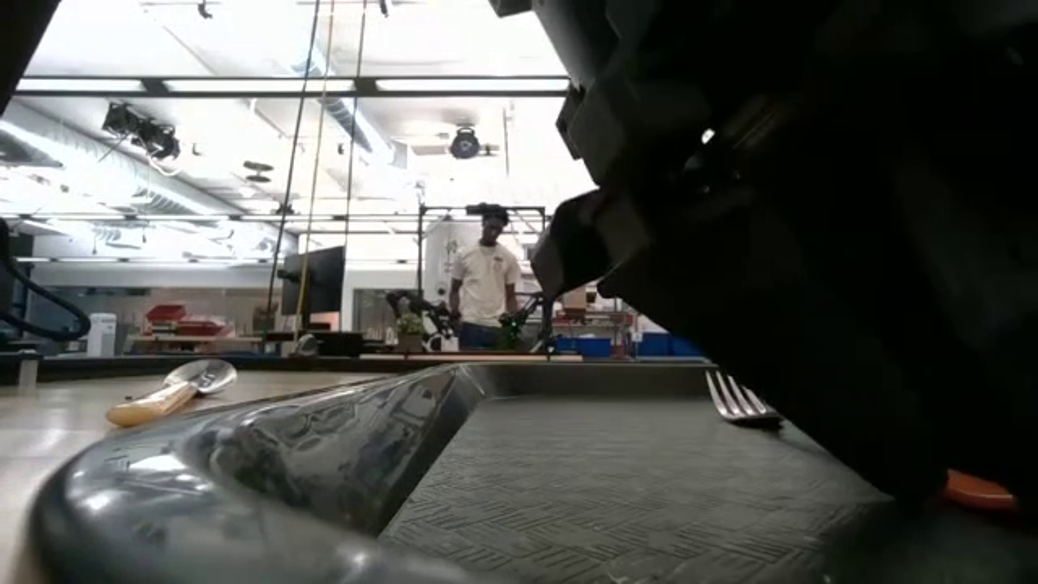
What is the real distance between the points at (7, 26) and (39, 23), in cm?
1.5
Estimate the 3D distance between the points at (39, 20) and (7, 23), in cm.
1.5
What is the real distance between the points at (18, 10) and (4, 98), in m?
0.06
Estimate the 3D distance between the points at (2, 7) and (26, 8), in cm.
1.0
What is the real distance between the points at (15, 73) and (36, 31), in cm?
3.3
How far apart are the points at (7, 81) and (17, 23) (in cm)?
4.2
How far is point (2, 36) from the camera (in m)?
0.30
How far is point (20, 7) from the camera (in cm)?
29.8
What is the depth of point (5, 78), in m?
0.32
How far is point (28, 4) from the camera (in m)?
0.30
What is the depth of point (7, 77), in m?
0.32
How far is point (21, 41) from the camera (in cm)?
31.1
